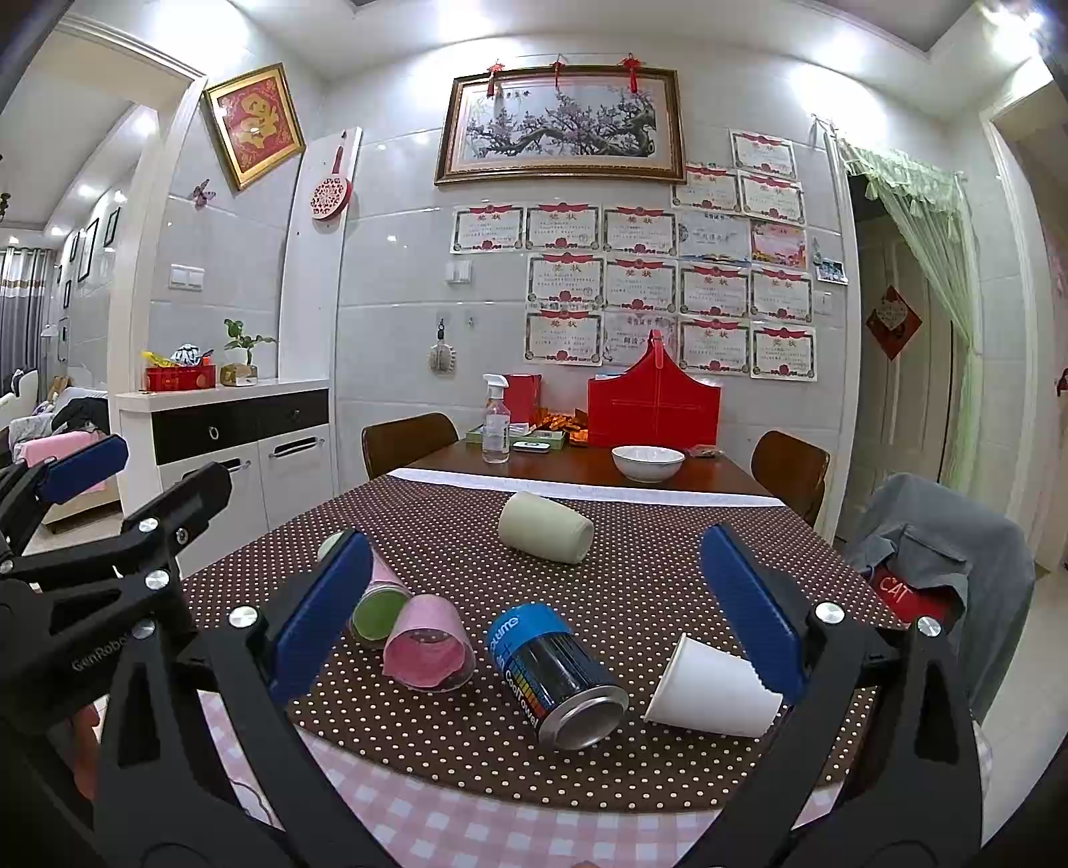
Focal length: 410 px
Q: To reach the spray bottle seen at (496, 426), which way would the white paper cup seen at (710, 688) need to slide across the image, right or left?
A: Left
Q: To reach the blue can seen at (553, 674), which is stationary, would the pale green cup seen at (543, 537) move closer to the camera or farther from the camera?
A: Closer
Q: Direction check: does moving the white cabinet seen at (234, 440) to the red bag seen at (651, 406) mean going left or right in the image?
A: Right
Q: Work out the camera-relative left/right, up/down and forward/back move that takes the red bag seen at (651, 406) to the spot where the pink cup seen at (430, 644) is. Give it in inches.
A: 16.9 inches to the left, 7.8 inches down, 37.4 inches back
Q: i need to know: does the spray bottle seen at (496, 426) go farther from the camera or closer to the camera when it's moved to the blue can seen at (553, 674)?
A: Closer
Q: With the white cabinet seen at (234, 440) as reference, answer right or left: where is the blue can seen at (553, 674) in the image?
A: Right
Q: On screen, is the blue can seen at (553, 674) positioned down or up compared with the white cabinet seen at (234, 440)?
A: Down
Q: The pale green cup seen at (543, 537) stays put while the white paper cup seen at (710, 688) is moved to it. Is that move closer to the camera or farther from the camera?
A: Farther
